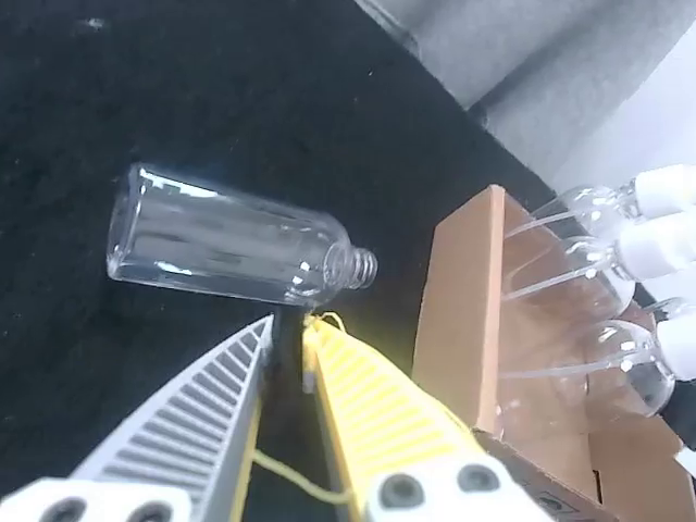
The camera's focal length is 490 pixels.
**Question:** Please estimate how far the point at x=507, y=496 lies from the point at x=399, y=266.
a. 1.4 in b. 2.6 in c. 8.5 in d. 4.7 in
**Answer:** c

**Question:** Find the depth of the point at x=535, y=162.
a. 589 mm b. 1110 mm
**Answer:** a

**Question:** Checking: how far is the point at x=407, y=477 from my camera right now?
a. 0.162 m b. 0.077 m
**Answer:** b

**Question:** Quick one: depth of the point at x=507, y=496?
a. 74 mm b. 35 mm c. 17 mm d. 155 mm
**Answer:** a

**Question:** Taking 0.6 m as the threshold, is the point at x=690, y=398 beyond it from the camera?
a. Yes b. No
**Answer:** b

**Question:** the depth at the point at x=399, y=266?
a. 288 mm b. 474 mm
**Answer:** a

